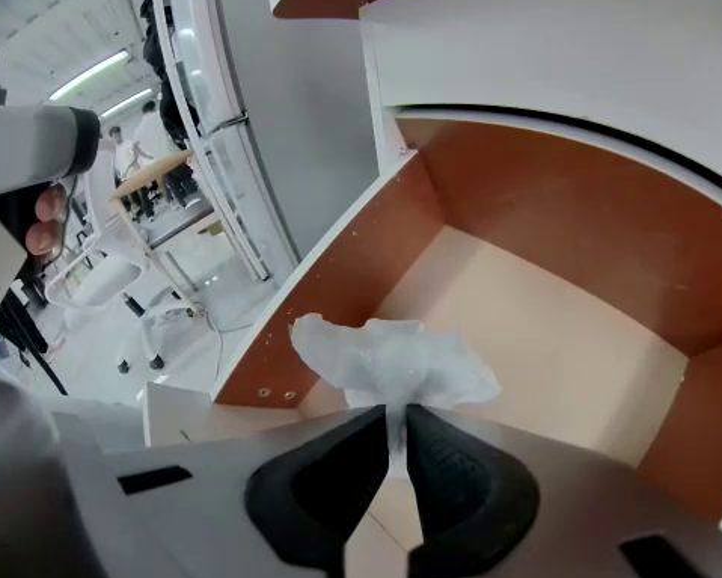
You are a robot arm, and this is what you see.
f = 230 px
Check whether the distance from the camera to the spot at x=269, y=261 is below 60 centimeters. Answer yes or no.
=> no
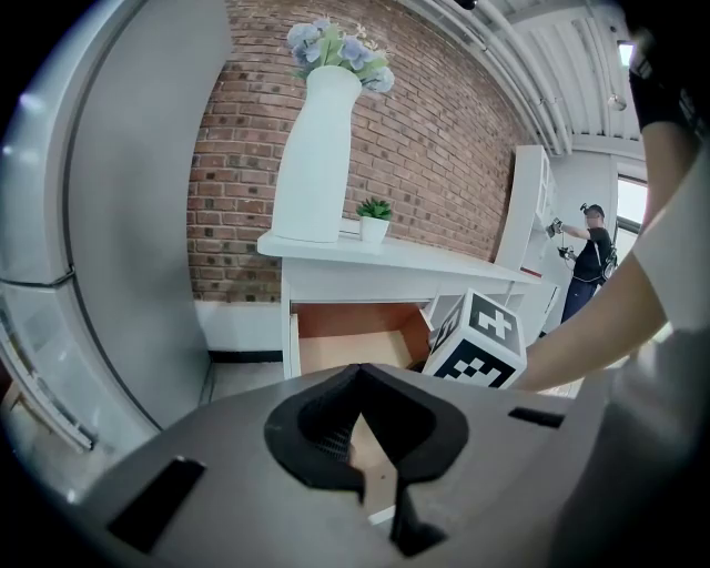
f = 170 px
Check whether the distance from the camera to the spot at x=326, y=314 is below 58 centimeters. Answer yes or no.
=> yes
